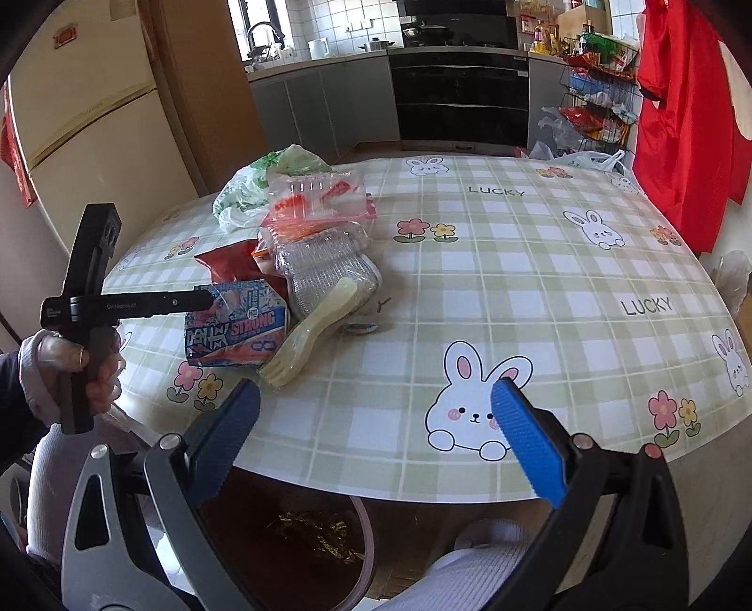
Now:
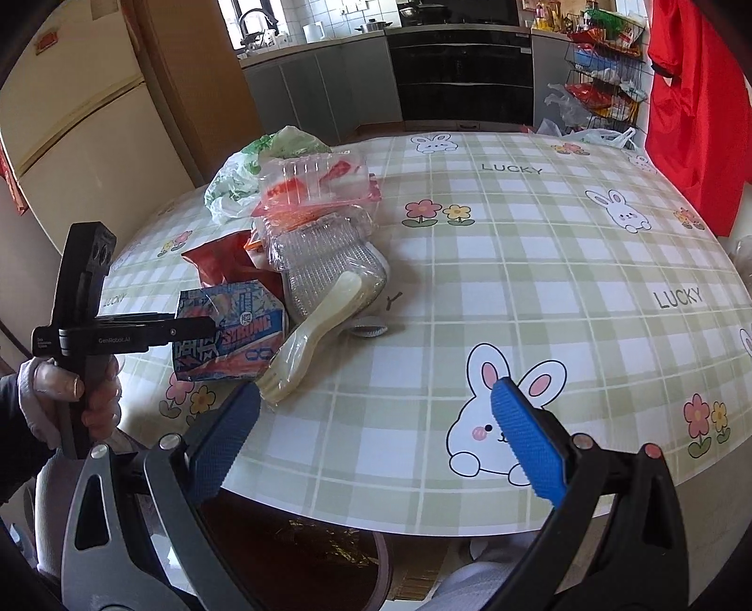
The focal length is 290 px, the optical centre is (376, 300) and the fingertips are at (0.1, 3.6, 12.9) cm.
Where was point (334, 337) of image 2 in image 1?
[331, 332]
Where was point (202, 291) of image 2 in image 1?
[213, 287]
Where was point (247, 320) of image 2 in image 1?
[254, 315]
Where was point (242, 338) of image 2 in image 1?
[249, 331]
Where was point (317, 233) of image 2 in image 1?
[318, 244]
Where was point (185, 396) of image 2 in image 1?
[193, 383]
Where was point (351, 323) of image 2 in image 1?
[347, 320]
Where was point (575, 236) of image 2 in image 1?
[549, 252]
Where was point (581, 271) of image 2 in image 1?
[552, 282]
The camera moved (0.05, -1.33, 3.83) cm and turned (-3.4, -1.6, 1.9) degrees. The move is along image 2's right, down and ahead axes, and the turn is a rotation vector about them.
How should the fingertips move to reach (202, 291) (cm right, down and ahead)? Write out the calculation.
Match in image 1: (213, 287)
Lens distortion: too large to triangulate
Depth ≈ 22.8 cm
Right of the camera ≈ -15.8 cm
Down from the camera ≈ -0.8 cm
From the fingertips = (right, down, depth) - fingertips = (-15.8, -0.8, 22.8) - (0.1, 3.6, 12.9) = (-15.9, -4.4, 9.9) cm
Is that point where the fingertips would close? no
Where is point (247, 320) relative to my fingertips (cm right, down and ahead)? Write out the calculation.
Match in image 1: (254, 315)
Lens distortion: small
Corrected for the turn = (254, 315) rotated by (3.4, 1.6, -1.9) degrees = (264, 302)
Shift in y = 302 - 320 = -18 px
Pixels from centre = 302 - 300 = 2 px
Depth = (focal length × move down - pixels from centre × move ahead) / shift = (290 × (-1.33) - 2 × 3.83) / (-18) = (-385.7 - 7.66) / (-18) = -393.36 / (-18) = 21.9 cm
Right of the camera ≈ -10.5 cm
Down from the camera ≈ 1.6 cm
From the fingertips = (right, down, depth) - fingertips = (-10.5, 1.6, 21.9) - (0.1, 3.6, 12.9) = (-10.6, -2.0, 9.0) cm
Is that point where the fingertips would close? no
